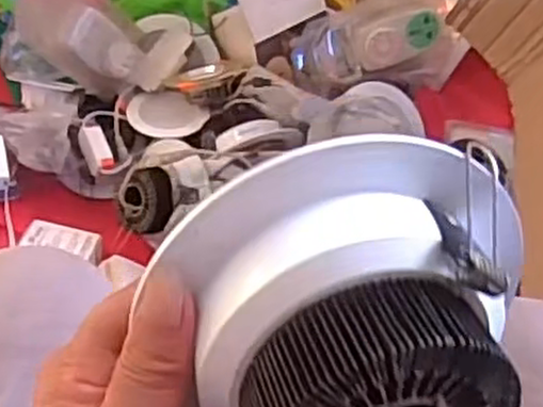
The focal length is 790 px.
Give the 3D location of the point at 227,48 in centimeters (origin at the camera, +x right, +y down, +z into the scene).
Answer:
(-5.5, -19.3, 100.9)

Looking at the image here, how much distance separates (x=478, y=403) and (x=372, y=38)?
0.794 meters

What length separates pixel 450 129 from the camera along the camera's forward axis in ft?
3.403

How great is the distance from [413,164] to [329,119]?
0.687 m

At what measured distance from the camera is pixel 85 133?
926mm

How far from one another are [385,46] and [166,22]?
272 mm

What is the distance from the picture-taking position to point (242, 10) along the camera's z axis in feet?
3.091

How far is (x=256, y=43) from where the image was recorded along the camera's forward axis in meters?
0.963

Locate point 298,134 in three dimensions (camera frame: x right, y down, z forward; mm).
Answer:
(31, -80, 945)

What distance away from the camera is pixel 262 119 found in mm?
950

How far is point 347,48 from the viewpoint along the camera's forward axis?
3.192 ft

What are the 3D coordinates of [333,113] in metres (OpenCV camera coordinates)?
(0.071, -0.102, 0.922)

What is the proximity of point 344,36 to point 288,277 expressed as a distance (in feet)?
2.575

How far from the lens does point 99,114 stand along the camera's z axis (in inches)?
38.12

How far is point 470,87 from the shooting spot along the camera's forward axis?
1112 mm

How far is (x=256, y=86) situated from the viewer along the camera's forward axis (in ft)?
3.115
